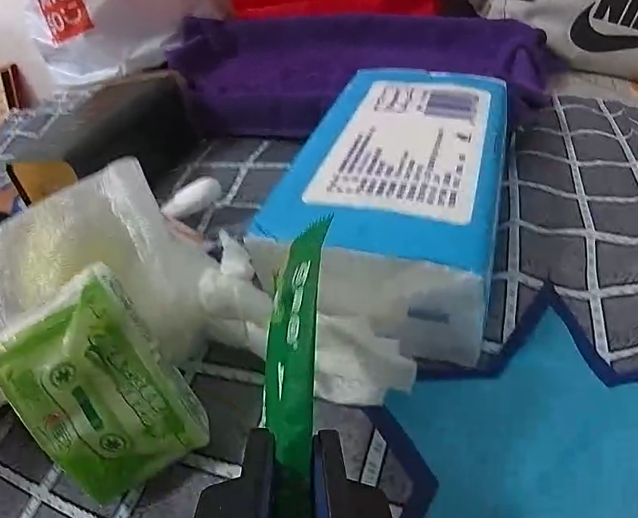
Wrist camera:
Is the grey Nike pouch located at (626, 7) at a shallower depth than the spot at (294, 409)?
No

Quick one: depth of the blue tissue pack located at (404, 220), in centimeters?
17.0 cm

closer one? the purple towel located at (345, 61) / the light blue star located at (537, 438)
The light blue star

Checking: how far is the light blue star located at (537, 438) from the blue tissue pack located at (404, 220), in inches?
3.6 in

